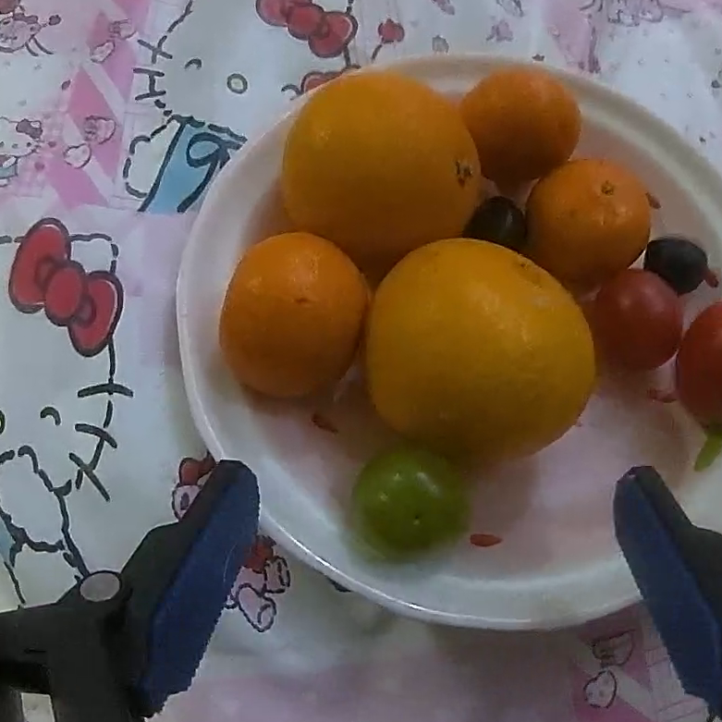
Prompt: Which is closer to the camera if you compare the red tomato at (x=715, y=358) and the green fruit at (x=412, y=504)? Answer in a sentence.
Response: Between the red tomato at (x=715, y=358) and the green fruit at (x=412, y=504), the lens is nearest to the green fruit.

Prompt: how wide is the green fruit at (x=412, y=504), more than 3.9 centimeters?
Response: No

Prompt: Estimate how far the red tomato at (x=715, y=358) lies from the fruit-filled plate at (x=535, y=558) in the physical scene. Answer in cm. Answer in a sentence.
Response: Going straight from the fruit-filled plate at (x=535, y=558) to the red tomato at (x=715, y=358) covers 7.9 centimeters.

